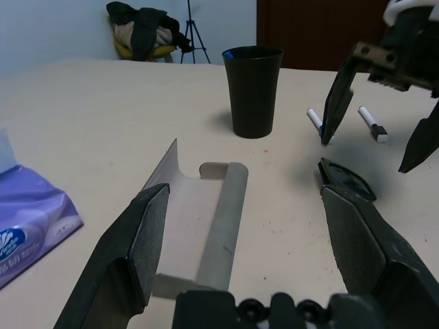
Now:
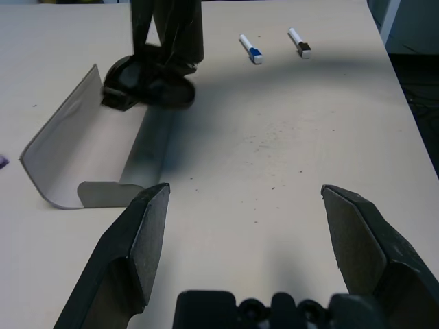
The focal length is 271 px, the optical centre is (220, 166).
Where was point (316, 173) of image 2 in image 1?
hidden
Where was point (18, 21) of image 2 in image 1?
[104, 76]
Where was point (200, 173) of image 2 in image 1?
[274, 270]
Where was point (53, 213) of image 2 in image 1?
hidden
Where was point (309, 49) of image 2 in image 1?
[385, 133]
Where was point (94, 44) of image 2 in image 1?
[167, 104]
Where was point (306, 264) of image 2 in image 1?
out of view
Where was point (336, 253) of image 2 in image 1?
on the gripper
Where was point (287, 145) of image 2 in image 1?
hidden
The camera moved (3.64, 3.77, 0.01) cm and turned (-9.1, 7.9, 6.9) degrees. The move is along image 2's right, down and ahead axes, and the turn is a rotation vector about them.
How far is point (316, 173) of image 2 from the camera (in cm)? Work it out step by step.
Match in image 1: hidden, so can't triangulate
Estimated depth ≈ 21.5 cm
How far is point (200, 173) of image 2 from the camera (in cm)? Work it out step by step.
Match in image 1: (274, 270)
Lens distortion: small
Corrected for the turn = (274, 270) rotated by (9.1, -7.9, -6.9) degrees = (243, 217)
Shift in y = 217 - 173 = 44 px
Pixels from centre = 217 - 166 = 51 px
Depth = (focal length × move down - pixels from centre × move ahead) / shift = (271 × 3.77 - 51 × 0.01) / 44 = (1021.67 - 0.51) / 44 = 1021.16 / 44 = 23.2 cm
